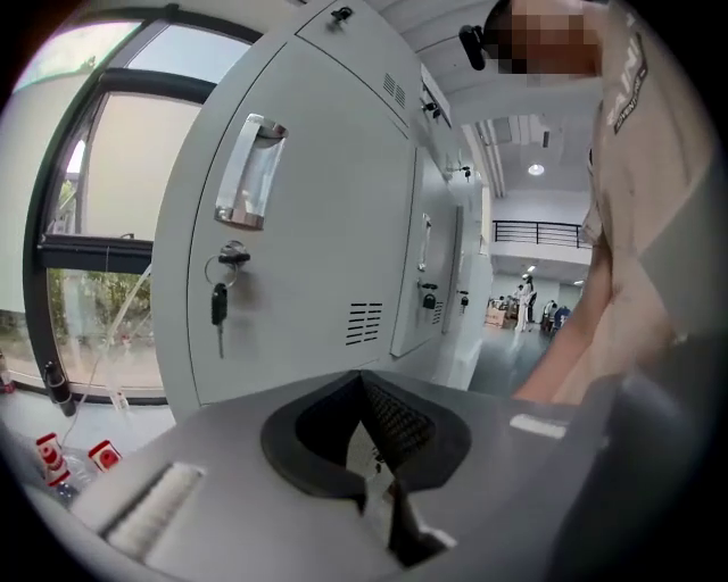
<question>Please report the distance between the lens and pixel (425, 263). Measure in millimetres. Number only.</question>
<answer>338</answer>
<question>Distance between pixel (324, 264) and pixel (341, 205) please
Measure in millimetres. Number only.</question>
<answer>73</answer>
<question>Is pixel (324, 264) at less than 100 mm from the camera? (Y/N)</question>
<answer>N.</answer>
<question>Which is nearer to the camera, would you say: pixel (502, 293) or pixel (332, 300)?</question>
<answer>pixel (332, 300)</answer>
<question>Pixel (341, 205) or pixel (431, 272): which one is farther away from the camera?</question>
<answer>pixel (431, 272)</answer>
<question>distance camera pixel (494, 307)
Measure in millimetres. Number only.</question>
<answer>4384</answer>
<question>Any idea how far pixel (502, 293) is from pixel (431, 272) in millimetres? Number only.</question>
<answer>6596</answer>
